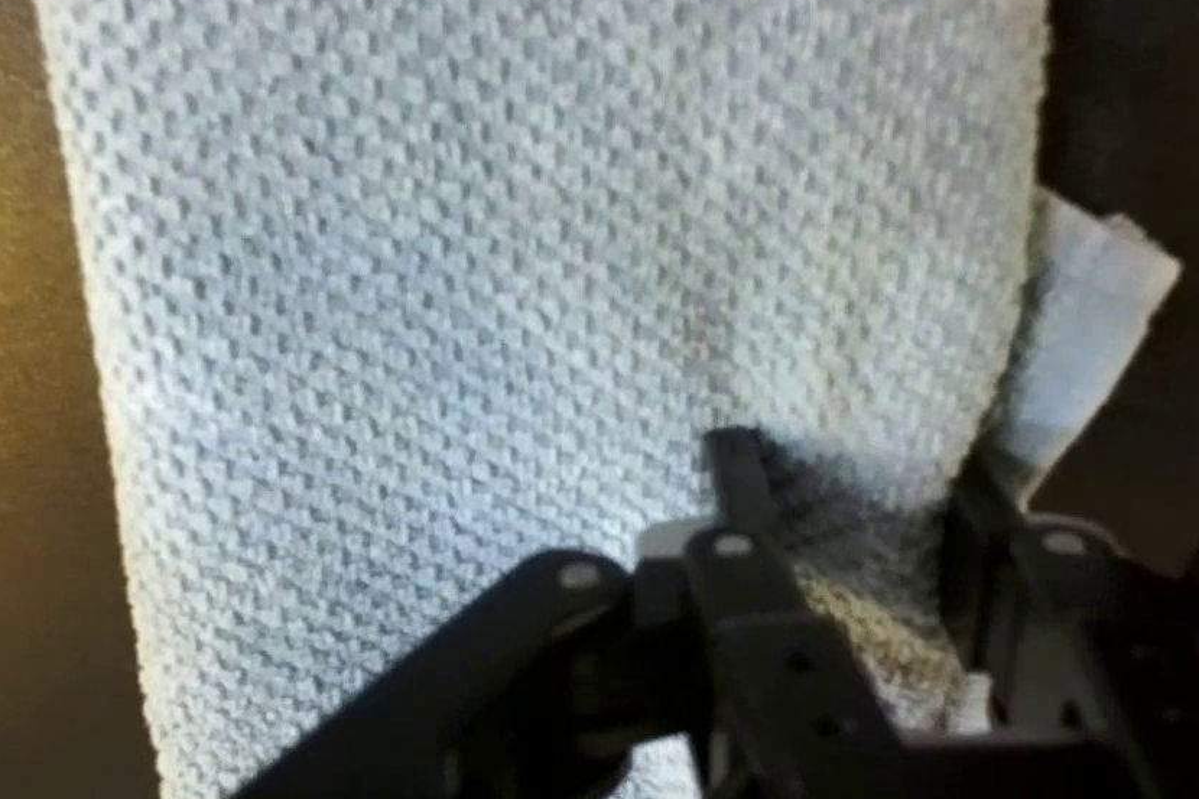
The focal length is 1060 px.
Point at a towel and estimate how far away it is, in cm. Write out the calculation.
Position in the image: (551, 176)
Endpoints: (99, 366), (1030, 234)
Apparent size = √((1030 - 99)² + (366 - 234)²) = 940 px
Physical size ≈ 13.7 cm
Distance = focal length · physical size / apparent size = 1060 · 13.7 / 940 = 15.4 cm
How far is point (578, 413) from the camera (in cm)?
16.1
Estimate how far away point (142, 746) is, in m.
0.25
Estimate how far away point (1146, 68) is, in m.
0.15
